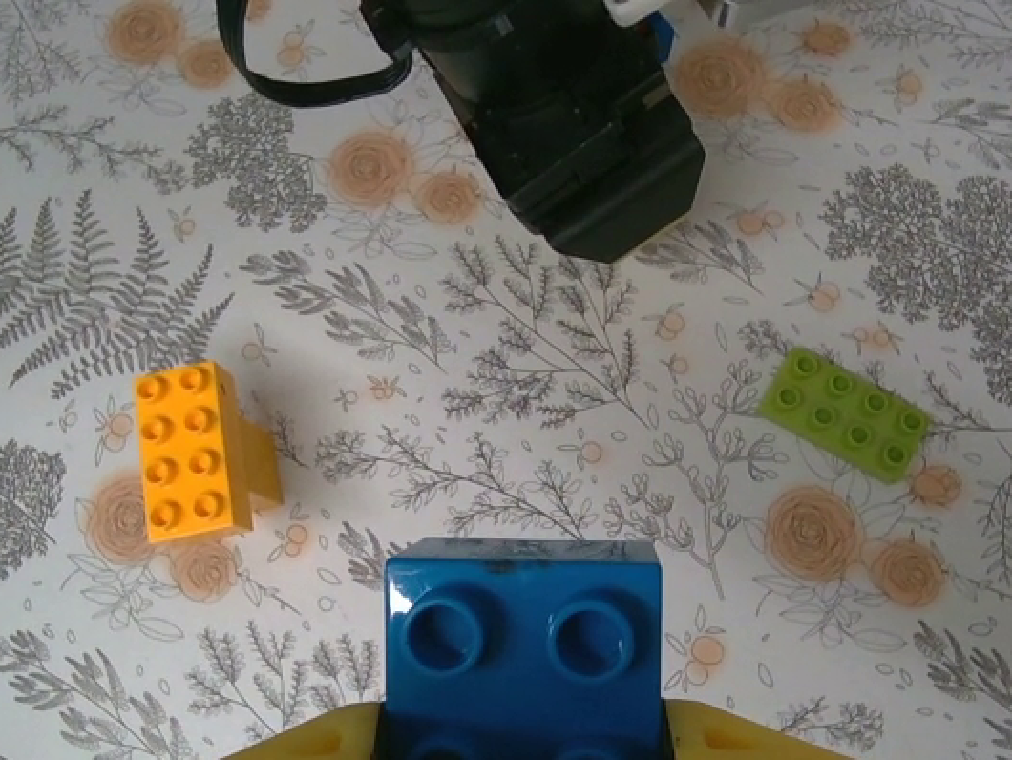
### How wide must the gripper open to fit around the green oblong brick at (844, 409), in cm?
My estimate is 3.4 centimeters.

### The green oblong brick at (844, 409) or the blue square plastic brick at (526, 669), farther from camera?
That would be the green oblong brick.

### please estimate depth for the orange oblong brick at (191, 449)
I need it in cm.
About 27.0 centimeters.

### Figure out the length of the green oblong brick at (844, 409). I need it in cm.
Around 6.3 centimeters long.

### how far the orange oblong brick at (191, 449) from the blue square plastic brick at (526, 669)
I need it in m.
That's roughly 0.223 meters.

